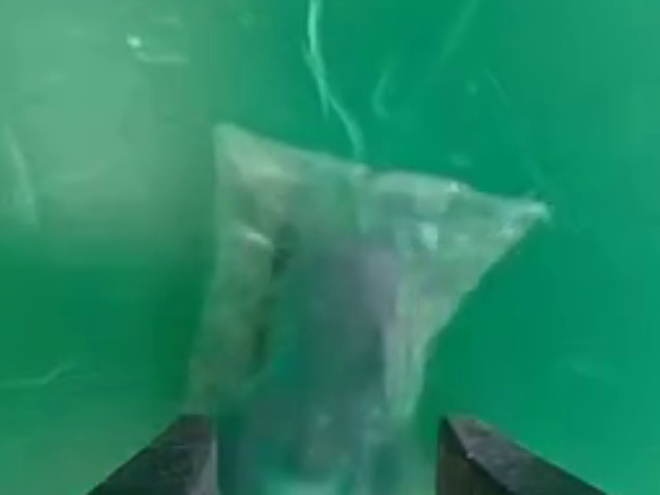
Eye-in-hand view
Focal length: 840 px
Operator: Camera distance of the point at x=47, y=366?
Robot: 11.2 cm
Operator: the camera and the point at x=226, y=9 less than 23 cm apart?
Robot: yes
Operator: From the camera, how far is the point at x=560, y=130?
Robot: 10.9 cm
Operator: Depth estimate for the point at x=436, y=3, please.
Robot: 10.6 cm
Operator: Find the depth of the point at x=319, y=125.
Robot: 10.8 cm
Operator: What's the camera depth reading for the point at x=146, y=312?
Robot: 11.1 cm
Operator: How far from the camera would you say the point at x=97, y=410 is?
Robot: 11.3 cm
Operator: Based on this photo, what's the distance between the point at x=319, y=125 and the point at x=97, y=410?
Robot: 4.9 cm
